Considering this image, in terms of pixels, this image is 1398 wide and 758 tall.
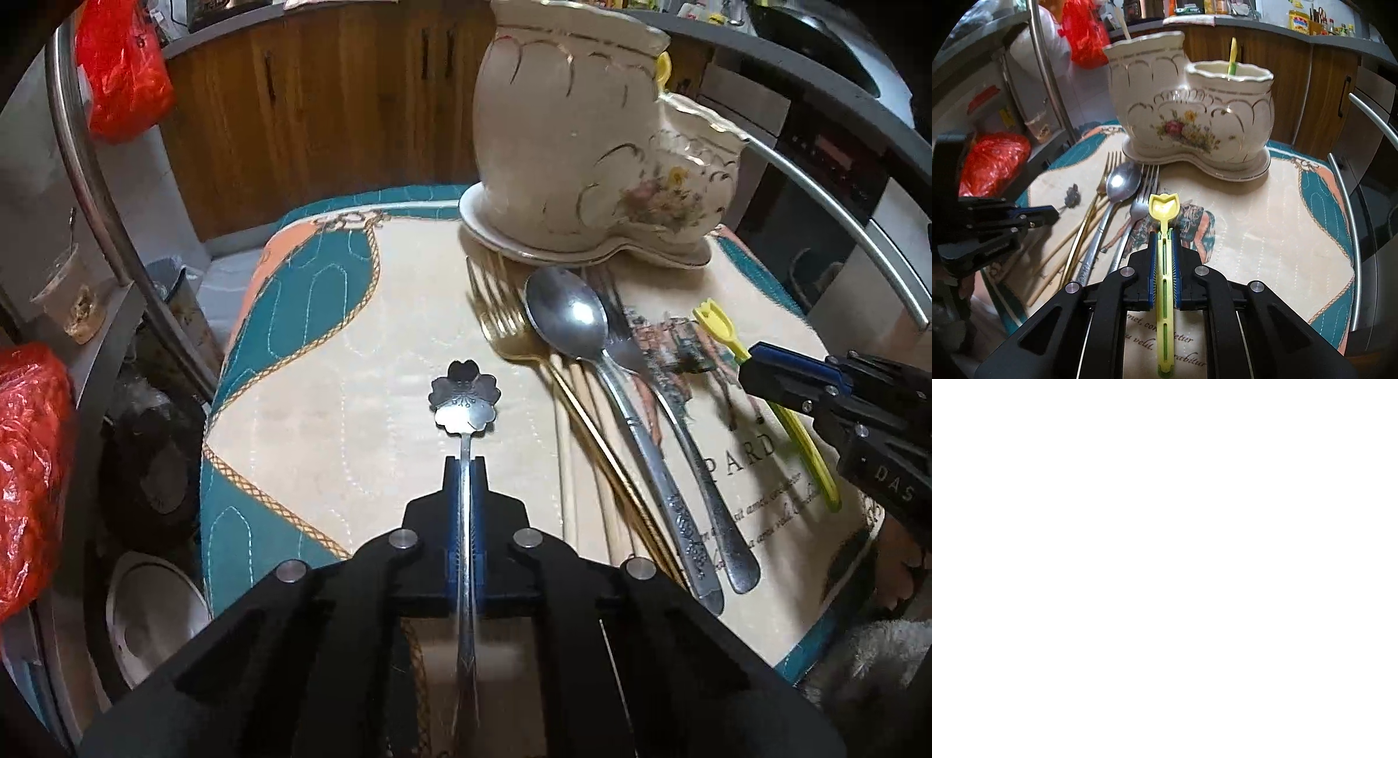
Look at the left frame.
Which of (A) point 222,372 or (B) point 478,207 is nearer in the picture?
(A) point 222,372

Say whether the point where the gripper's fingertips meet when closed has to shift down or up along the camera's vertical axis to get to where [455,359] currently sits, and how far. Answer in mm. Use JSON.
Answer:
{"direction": "up", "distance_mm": 45}

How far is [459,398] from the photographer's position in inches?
5.77

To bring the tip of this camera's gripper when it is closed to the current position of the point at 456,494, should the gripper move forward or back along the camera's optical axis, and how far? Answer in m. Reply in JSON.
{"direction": "back", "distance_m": 0.029}

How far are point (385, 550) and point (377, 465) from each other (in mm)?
59

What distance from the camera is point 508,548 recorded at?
0.08m

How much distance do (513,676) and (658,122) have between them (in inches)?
9.43

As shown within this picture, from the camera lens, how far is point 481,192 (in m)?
0.21

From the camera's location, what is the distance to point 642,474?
5.29 inches

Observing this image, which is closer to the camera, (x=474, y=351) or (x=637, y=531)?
(x=637, y=531)

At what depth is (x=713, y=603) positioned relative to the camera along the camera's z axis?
99 mm

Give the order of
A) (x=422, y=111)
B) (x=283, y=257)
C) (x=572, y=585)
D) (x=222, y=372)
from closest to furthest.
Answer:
(x=572, y=585), (x=222, y=372), (x=283, y=257), (x=422, y=111)

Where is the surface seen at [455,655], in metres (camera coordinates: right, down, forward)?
(-0.002, 0.090, 0.094)

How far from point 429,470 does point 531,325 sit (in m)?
0.08

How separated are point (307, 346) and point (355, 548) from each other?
0.311 ft

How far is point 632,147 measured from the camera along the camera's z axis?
0.12 m

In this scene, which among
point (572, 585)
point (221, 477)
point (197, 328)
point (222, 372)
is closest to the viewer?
point (572, 585)

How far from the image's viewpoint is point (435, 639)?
0.318 feet

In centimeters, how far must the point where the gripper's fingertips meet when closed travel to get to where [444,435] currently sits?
1.9

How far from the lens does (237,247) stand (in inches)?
38.87

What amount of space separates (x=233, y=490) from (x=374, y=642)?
100 millimetres

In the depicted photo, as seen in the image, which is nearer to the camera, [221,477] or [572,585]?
[572,585]

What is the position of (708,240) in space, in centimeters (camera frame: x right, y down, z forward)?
(22.5, -13.0, 25.2)

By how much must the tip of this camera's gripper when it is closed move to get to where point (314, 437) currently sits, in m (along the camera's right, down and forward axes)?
(-0.059, -0.013, 0.003)

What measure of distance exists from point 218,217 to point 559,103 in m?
1.19

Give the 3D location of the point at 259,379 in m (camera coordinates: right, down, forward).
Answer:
(-0.092, -0.002, 0.145)

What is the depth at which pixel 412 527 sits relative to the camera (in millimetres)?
87
